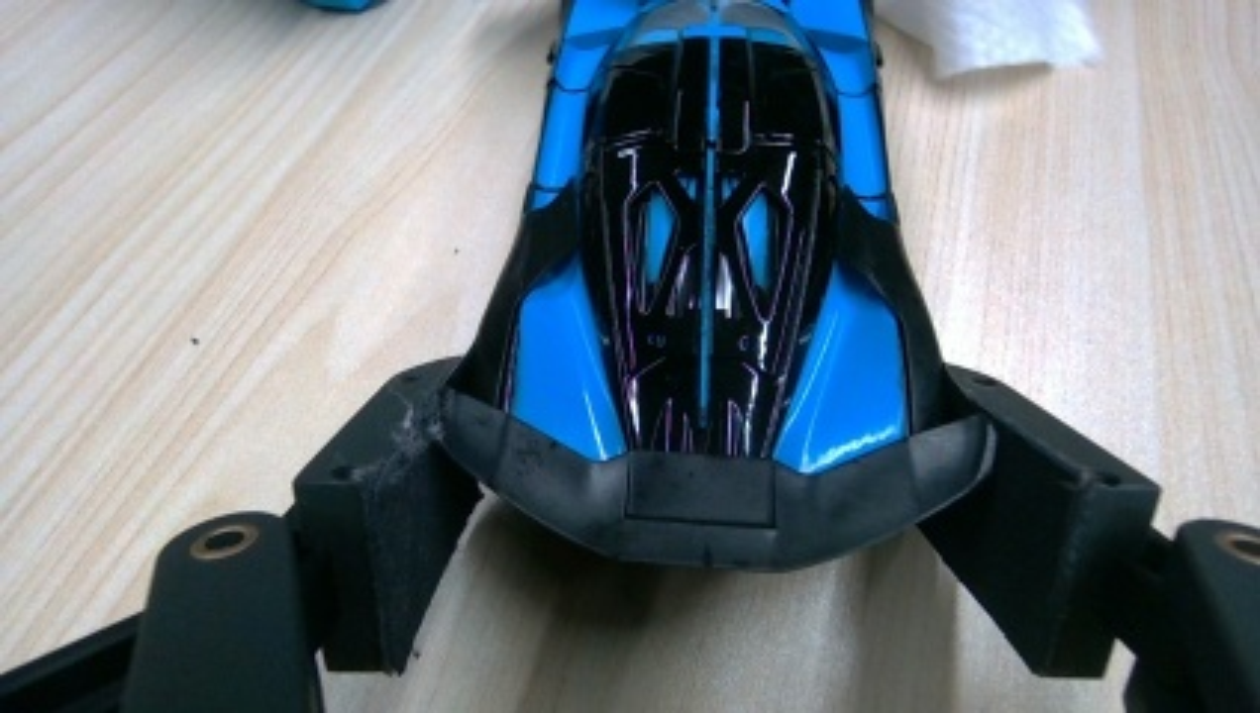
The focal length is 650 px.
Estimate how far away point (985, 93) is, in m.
0.15
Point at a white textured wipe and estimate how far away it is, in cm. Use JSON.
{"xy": [982, 34], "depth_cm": 15.9}
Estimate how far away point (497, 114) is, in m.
0.16
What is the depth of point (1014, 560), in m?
0.07
